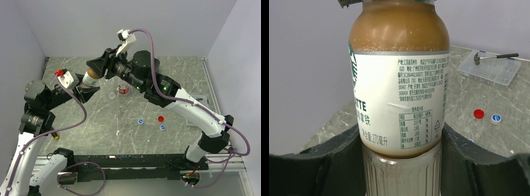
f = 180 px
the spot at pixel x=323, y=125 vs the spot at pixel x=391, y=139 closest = The spot at pixel x=391, y=139
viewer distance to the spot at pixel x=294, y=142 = 65.5 centimetres
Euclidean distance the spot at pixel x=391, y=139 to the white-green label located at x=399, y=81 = 2.9 centimetres
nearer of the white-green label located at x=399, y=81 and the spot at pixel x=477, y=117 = The white-green label located at x=399, y=81
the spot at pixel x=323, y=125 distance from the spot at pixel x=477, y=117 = 58.2 centimetres
